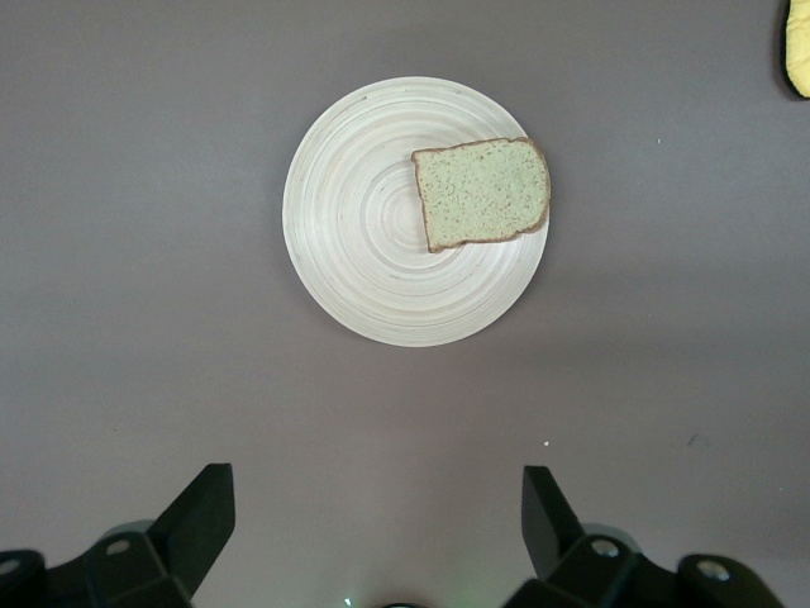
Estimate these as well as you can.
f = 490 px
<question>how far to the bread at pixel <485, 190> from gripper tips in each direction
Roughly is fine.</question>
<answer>Travel 9 cm to the right, 16 cm up and 39 cm forward.</answer>
